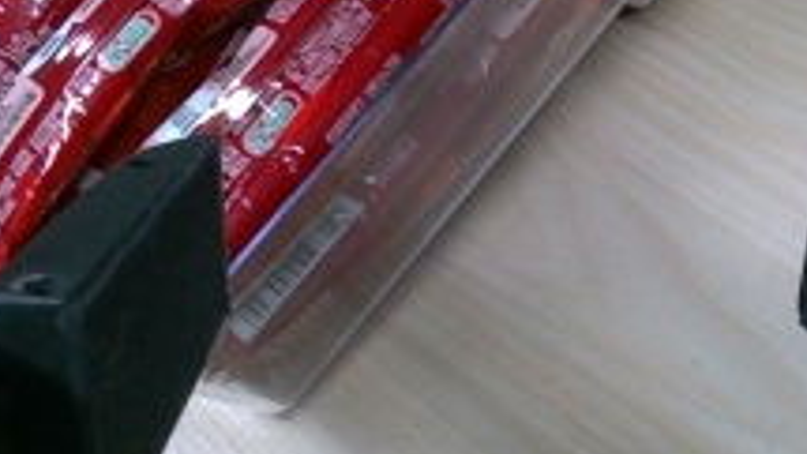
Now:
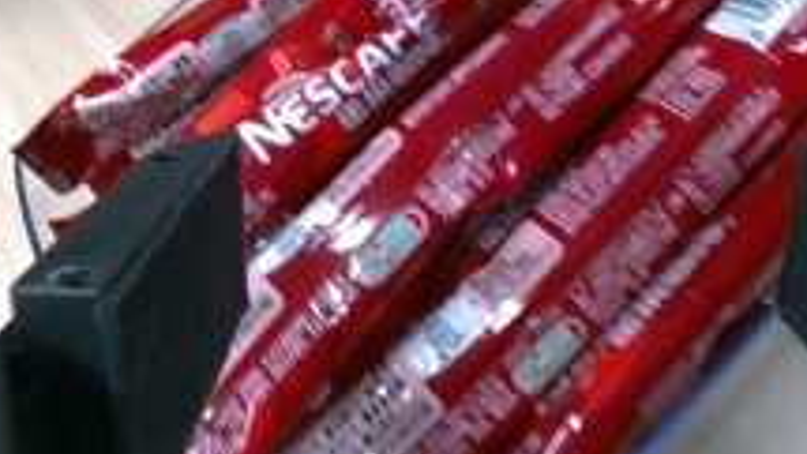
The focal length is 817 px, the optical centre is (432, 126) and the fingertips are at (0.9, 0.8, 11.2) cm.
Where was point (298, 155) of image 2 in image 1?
out of view
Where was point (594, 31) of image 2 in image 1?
out of view
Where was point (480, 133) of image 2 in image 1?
out of view
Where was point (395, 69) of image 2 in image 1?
out of view
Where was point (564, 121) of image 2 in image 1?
out of view
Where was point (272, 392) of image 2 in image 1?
[34, 162]
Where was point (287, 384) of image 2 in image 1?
[48, 157]
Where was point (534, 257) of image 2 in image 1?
[257, 47]
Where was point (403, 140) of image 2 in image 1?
out of view
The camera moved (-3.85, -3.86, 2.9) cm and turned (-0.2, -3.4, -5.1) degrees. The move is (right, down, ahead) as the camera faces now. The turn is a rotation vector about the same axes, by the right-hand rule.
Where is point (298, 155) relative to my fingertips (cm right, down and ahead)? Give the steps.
In image 1: out of view, so can't triangulate
Depth ≈ 14.2 cm
Right of the camera = (x − centre x) × depth ÷ focal length = (298 − 432) × 14.2 ÷ 817 = -2.3 cm
Down from the camera = (y − centre y) × depth ÷ focal length = (155 − 126) × 14.2 ÷ 817 = 0.5 cm
From the fingertips = (right, down, depth) − fingertips = (-2.3, 0.5, 14.2) − (0.9, 0.8, 11.2) = (-3.2, -0.3, 3.0) cm
Would the fingertips close on that exact spot? no
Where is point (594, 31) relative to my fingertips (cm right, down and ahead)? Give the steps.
In image 1: out of view, so can't triangulate
Depth ≈ 13.4 cm
Right of the camera = (x − centre x) × depth ÷ focal length = (594 − 432) × 13.4 ÷ 817 = 2.7 cm
Down from the camera = (y − centre y) × depth ÷ focal length = (31 − 126) × 13.4 ÷ 817 = -1.6 cm
From the fingertips = (right, down, depth) − fingertips = (2.7, -1.6, 13.4) − (0.9, 0.8, 11.2) = (1.8, -2.4, 2.2) cm
Would the fingertips close on that exact spot? no
